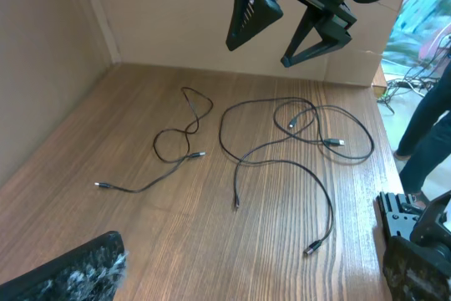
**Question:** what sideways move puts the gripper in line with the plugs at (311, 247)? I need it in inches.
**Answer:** right: 3.6

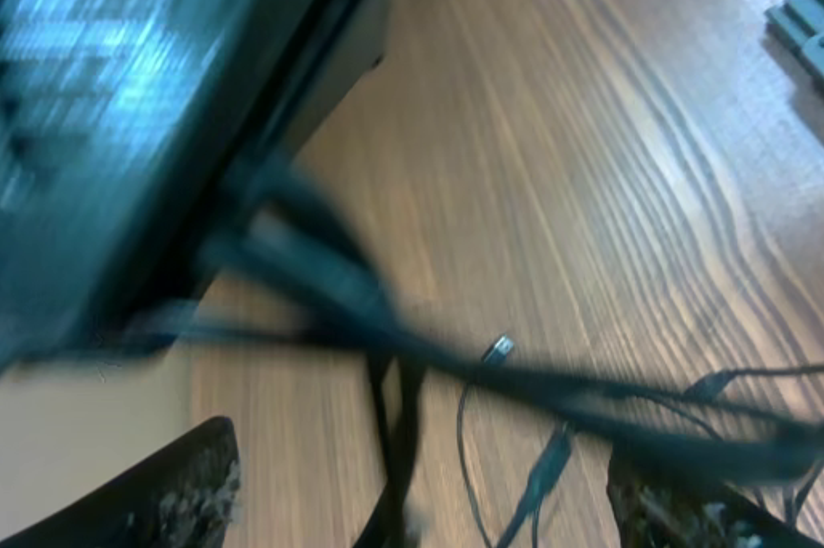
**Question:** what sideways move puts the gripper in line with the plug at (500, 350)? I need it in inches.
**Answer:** right: 2.4

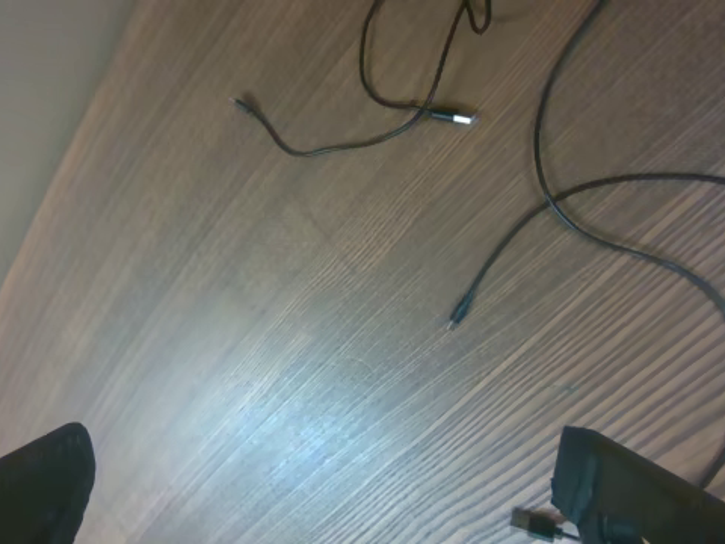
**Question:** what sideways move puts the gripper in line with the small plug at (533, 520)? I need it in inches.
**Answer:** right: 5.7

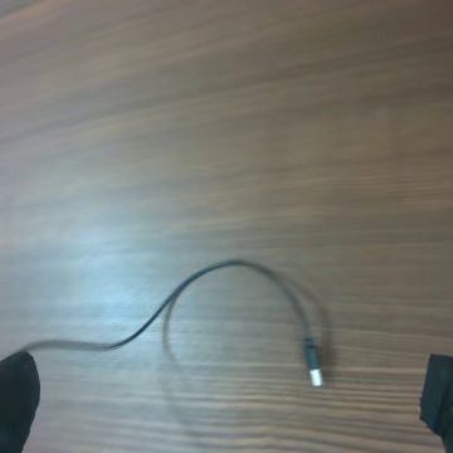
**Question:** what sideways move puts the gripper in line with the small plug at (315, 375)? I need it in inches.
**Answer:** right: 2.3

